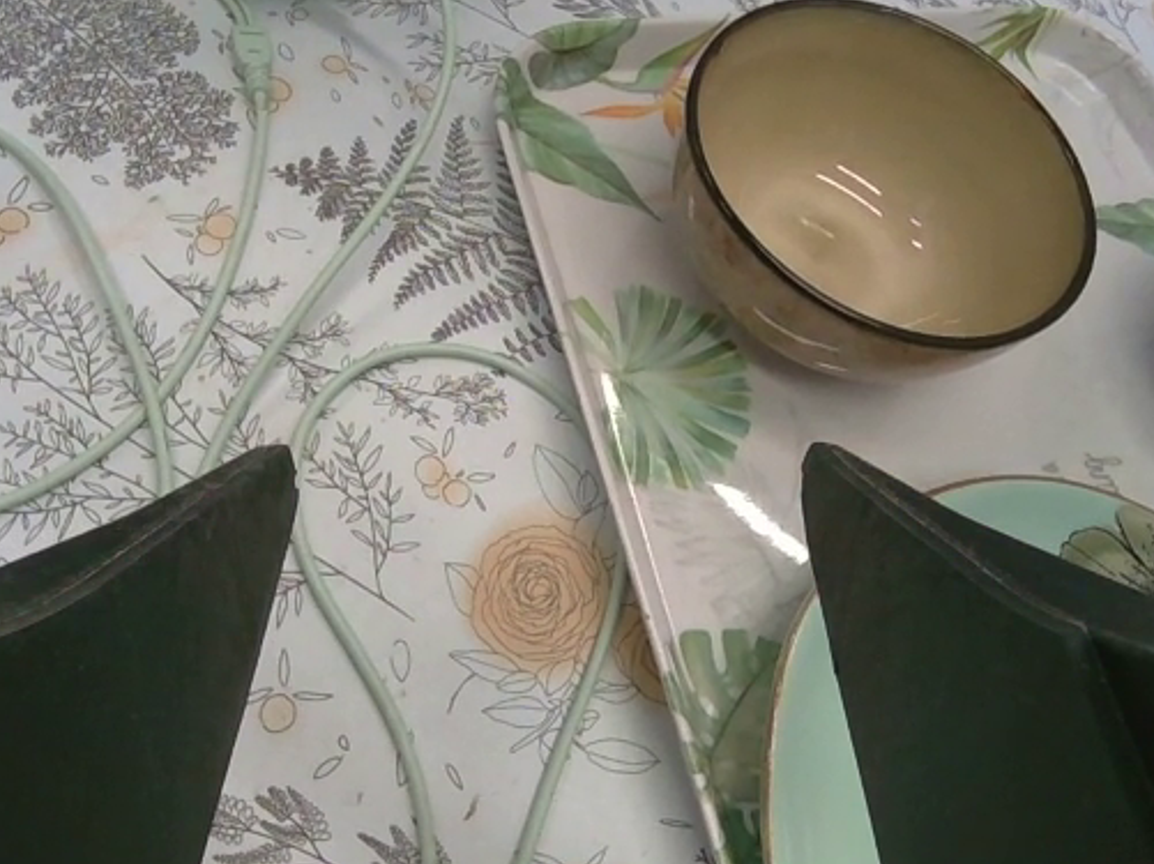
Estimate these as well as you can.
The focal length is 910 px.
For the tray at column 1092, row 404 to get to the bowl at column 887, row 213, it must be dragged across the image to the left.
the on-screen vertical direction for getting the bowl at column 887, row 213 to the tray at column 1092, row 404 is down
